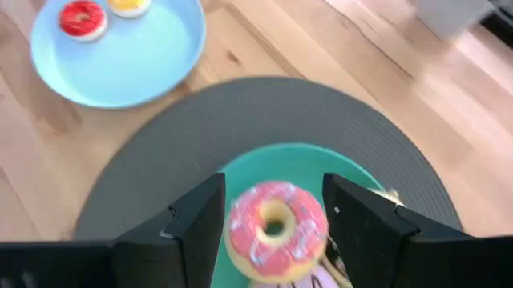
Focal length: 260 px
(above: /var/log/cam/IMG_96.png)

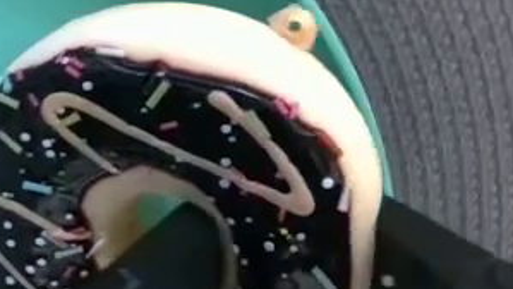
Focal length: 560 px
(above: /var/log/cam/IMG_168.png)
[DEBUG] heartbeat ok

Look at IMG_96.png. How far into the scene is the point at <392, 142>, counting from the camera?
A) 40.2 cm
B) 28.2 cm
B)

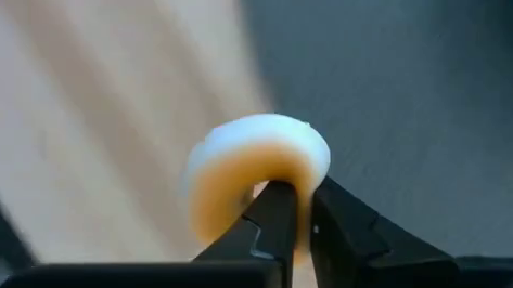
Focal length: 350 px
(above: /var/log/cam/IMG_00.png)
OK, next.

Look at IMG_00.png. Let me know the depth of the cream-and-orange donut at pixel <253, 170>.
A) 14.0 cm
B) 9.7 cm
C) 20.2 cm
B)

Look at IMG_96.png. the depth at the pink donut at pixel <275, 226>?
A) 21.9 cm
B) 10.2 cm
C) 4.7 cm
A)

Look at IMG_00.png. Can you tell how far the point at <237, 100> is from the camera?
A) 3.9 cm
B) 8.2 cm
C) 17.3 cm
C)

